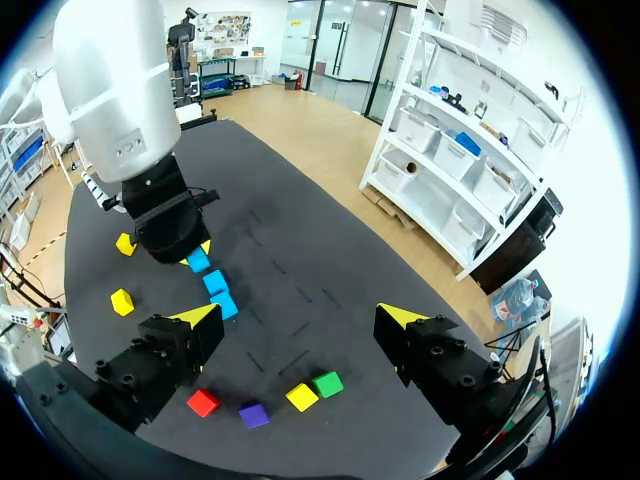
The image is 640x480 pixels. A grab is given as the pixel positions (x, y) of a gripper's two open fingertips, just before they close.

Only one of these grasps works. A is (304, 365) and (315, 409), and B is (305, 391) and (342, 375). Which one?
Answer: B

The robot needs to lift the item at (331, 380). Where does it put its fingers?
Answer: [[307, 391], [340, 375]]

